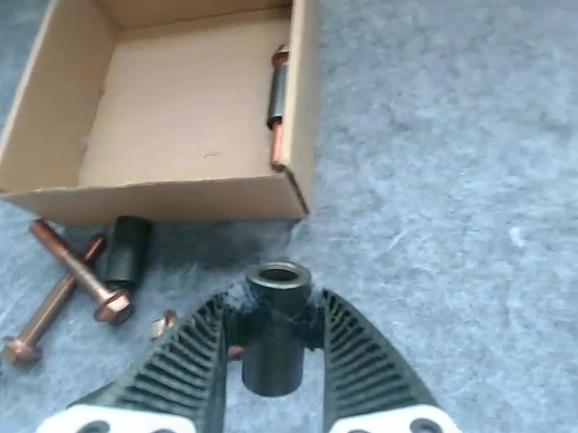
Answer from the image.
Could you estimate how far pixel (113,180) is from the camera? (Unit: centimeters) 24.3 cm
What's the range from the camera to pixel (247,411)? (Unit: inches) 7.2 in
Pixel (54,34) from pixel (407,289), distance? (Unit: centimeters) 23.6 cm
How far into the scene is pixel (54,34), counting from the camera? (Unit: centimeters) 22.9 cm
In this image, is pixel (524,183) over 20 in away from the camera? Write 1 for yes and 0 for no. 0
